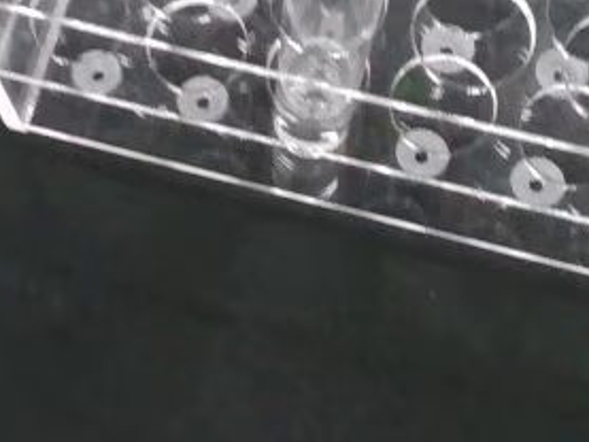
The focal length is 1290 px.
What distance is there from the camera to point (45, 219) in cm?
27.4

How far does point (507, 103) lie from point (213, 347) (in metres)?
0.081

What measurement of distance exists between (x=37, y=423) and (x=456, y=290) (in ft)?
0.294

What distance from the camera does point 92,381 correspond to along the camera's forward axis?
266 millimetres

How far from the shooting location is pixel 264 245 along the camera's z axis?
27.3 cm

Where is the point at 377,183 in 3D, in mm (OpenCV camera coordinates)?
(17, -8, 277)

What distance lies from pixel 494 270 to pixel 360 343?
0.031 meters

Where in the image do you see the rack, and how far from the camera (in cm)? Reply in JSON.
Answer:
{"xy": [575, 124], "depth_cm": 28.0}

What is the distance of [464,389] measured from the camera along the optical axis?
0.267 metres

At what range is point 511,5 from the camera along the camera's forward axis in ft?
0.935

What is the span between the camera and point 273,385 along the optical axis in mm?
267

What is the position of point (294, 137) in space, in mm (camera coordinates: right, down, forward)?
(0, -18, 278)

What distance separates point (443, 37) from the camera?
0.283 metres

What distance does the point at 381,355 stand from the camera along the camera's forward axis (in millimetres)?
268

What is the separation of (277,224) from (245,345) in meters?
0.026
